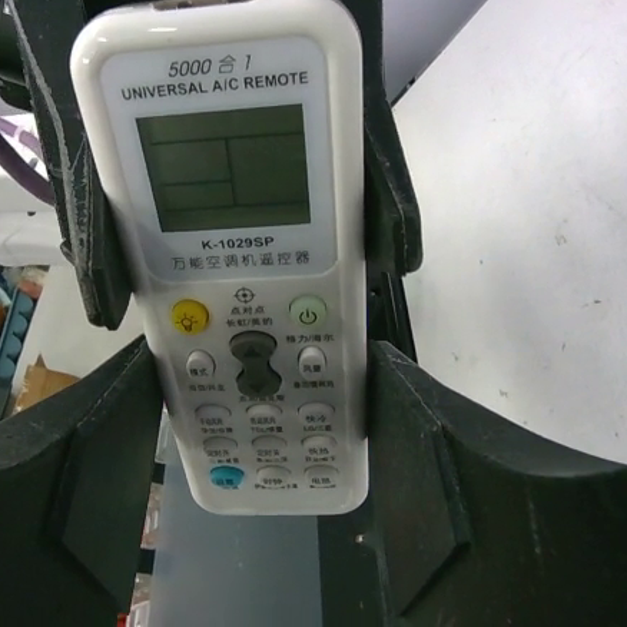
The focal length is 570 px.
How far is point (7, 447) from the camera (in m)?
0.076
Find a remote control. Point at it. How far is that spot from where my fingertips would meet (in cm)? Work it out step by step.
Where the fingertips would meet: at (263, 352), depth ≈ 14.9 cm
Remote control: at (218, 100), depth ≈ 9.6 cm
Forward = object depth − fingertip depth = 9.6 − 14.9 = -5.3 cm
Right of the fingertips ≈ -0.7 cm
Down from the fingertips ≈ -4.9 cm
Straight-line distance = √(forward² + right² + down²) = √((-5.3)² + (-0.7)² + (-4.9)²) = 7.3 cm
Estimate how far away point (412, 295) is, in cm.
47.0
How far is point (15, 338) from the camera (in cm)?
267.5
